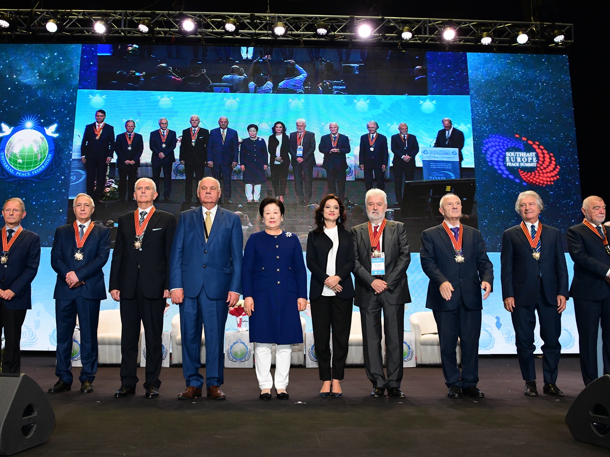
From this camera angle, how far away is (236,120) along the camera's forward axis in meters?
7.83

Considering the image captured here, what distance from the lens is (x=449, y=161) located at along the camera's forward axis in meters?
7.99

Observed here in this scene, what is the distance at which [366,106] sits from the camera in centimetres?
801

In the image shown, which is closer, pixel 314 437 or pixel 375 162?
pixel 314 437

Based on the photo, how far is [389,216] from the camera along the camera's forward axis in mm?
7799

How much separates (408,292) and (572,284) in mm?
1386

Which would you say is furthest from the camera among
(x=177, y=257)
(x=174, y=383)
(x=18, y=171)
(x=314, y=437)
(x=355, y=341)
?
(x=18, y=171)

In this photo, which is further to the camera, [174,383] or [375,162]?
[375,162]

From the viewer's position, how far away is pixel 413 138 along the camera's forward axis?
7.99 meters

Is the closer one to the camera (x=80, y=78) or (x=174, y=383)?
(x=174, y=383)

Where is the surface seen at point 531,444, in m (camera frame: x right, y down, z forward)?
(1.08, 1.03, 2.64)

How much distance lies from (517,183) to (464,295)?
173 inches

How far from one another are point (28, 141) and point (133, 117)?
1534 millimetres

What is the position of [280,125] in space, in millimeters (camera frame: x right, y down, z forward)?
(-369, -1531, 7874)

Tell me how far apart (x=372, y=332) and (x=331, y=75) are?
4.99 meters

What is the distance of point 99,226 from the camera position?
4.37m

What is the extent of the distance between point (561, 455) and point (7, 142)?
768cm

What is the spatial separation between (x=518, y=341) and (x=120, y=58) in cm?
652

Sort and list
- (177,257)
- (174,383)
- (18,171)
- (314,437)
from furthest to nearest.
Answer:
1. (18,171)
2. (174,383)
3. (177,257)
4. (314,437)

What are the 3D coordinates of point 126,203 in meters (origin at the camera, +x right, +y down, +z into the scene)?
(-2.57, -0.36, 7.57)

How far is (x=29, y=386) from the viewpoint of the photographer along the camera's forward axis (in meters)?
2.38

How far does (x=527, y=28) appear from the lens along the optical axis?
314 inches

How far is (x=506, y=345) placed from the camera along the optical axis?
25.3 feet
